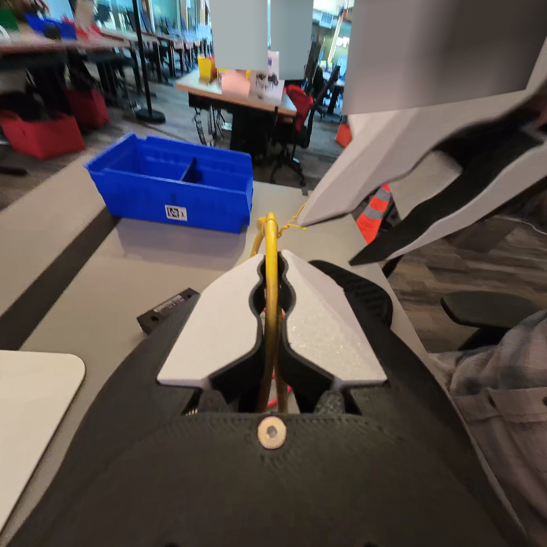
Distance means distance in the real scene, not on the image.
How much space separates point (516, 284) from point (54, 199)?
3001mm

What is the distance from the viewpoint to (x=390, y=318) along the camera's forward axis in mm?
398

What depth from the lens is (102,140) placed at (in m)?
2.42

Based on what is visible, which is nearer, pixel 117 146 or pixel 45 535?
pixel 45 535

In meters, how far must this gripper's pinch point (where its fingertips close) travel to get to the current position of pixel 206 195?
0.35

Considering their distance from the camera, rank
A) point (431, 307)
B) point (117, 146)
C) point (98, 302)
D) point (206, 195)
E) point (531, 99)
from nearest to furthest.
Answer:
point (531, 99), point (98, 302), point (206, 195), point (117, 146), point (431, 307)

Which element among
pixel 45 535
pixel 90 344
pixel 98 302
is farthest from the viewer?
pixel 98 302

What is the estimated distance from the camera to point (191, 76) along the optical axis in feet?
5.39

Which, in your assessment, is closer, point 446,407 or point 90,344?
point 446,407

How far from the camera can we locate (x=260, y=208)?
1.997ft

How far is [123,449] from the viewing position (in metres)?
0.05

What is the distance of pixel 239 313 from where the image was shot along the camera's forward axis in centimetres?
8.4

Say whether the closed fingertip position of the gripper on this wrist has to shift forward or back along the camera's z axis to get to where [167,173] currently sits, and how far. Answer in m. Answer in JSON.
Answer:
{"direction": "forward", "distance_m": 0.451}

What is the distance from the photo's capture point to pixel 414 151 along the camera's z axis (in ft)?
0.28

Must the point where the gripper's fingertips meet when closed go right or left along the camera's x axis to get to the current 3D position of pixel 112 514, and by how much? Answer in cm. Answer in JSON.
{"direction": "left", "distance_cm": 2.7}

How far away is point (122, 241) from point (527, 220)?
163.37 inches

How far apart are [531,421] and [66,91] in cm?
384.3

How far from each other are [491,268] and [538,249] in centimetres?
116.4

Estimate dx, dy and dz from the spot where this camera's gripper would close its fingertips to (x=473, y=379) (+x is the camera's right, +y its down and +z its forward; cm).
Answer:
(30.6, 17.2, 20.9)

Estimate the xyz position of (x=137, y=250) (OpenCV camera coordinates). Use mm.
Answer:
(-248, -42, 420)

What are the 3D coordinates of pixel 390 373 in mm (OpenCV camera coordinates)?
(33, 28, 65)

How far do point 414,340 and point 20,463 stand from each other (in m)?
0.51

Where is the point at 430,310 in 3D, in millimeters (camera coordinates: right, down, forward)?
(1065, 251, 1561)

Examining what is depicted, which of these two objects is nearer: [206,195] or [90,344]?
[90,344]

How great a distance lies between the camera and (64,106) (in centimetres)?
233.9

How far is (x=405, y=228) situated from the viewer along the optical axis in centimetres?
12.6

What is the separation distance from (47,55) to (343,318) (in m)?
3.01
